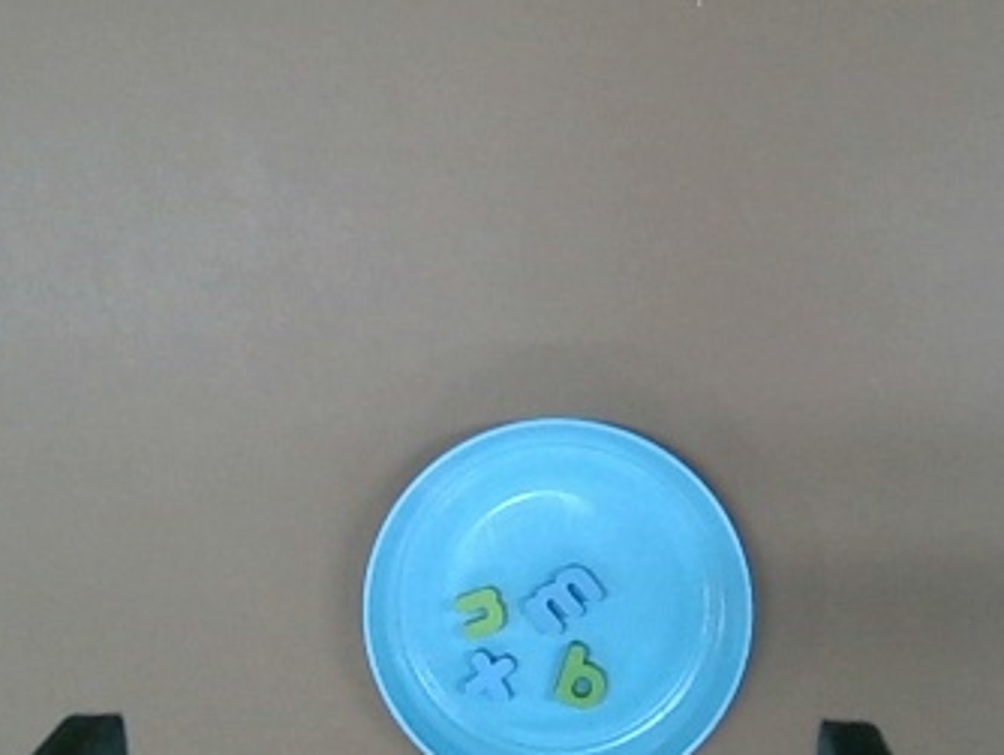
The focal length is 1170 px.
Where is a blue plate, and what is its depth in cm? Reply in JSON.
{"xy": [449, 711], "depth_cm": 61.5}
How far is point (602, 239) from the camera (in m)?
0.622
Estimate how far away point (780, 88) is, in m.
0.621
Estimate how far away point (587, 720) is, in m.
0.616
